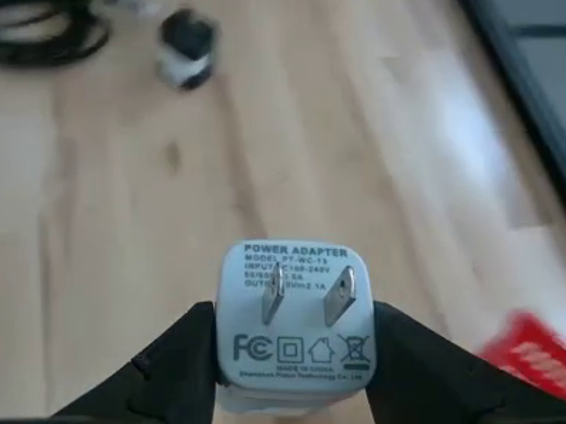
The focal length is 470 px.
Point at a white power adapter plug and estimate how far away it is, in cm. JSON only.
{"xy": [293, 320], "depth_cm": 9.3}
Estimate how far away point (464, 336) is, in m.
0.287
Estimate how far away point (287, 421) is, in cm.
25.0
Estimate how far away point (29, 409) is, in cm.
23.1
